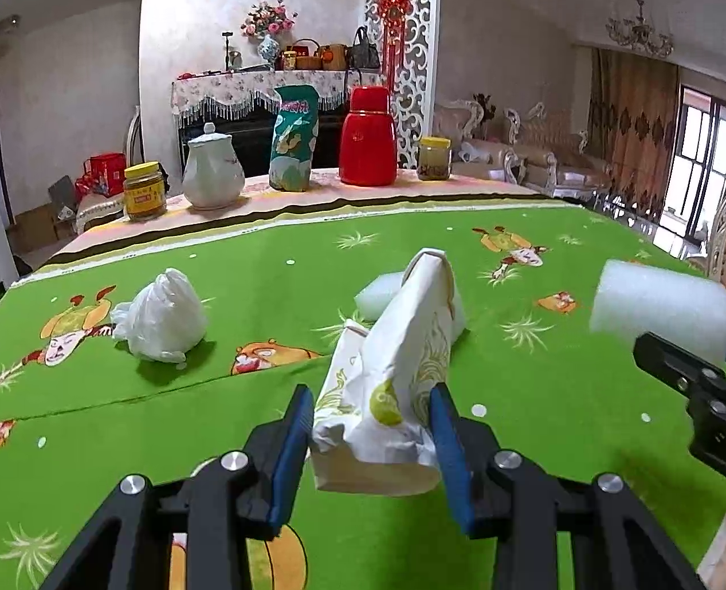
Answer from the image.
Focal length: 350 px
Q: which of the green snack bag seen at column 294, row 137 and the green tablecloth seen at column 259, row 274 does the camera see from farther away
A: the green snack bag
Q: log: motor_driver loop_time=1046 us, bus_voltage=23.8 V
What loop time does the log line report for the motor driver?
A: The log line reports a loop time of 1046 us.
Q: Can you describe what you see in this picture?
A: My gripper is holding a crumpled white paper item with a green pattern above a table with a green cartoon-print cloth, with a white plastic bundle, jars, a white lidded pot, a green snack bag and a red flask on the table and a living room behind.
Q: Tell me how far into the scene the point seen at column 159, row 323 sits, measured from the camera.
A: around 24.9 centimetres
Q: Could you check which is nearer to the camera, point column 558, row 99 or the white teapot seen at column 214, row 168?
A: the white teapot seen at column 214, row 168
